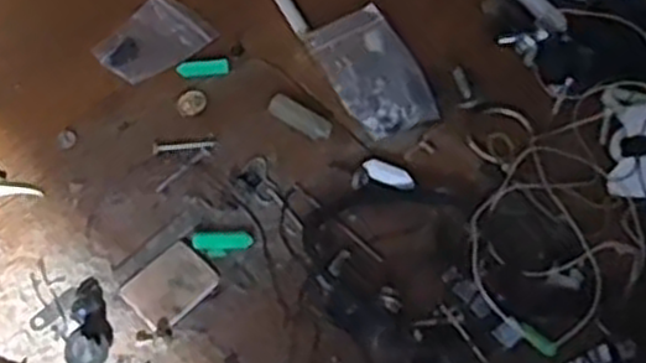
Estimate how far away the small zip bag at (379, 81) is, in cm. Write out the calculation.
Edges: (338, 18), (410, 131)
Physical size: about 6.3 cm
Size in pixels = sqrt((410 - 338)^2 + (131 - 18)^2) = 134 px
Focal length: about 920 px
Depth = focal length * physical size / size in pixels = 920 * 6.3 / 134 = 43.3 cm
